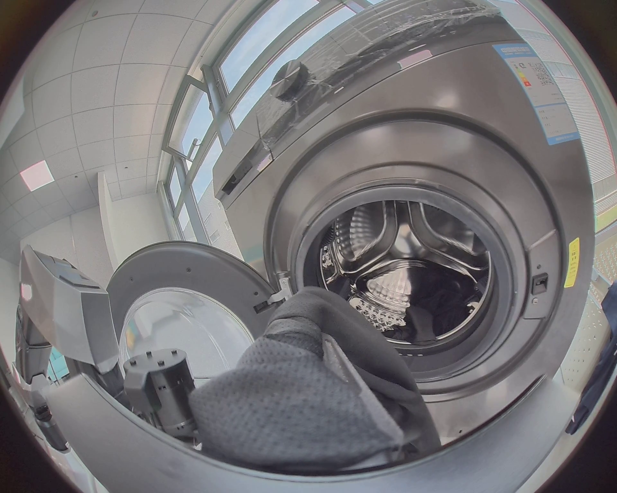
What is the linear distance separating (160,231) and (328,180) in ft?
13.128

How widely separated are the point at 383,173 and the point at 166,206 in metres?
4.211

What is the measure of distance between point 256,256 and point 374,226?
33.5 cm

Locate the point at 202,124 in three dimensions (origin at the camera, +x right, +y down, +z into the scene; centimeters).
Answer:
(-128.6, -147.3, 152.2)

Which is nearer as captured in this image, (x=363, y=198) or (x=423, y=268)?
(x=363, y=198)

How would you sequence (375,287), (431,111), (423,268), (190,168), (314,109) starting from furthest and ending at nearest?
(190,168)
(375,287)
(423,268)
(314,109)
(431,111)

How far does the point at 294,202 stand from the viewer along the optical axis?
23.9 centimetres

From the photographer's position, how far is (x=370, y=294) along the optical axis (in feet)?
1.758

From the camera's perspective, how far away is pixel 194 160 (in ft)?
6.078

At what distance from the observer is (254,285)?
284 mm

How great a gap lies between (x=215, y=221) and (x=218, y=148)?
88.9 cm

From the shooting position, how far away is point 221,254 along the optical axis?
280 mm

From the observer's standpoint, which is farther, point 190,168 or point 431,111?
point 190,168

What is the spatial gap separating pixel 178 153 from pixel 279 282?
304.3cm

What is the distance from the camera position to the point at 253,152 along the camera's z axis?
234 mm

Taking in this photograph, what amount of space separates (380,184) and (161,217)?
4187mm

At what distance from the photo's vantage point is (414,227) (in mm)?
388

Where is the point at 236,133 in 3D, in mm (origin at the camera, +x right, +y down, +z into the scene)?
(-134, -210, 257)

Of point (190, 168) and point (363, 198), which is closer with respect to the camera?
point (363, 198)

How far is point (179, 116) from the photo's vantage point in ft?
5.076

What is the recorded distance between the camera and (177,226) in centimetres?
300.4

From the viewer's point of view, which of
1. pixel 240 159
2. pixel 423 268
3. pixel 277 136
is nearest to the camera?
pixel 277 136

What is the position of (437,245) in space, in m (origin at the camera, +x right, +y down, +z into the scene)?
(0.332, -0.001, 0.367)
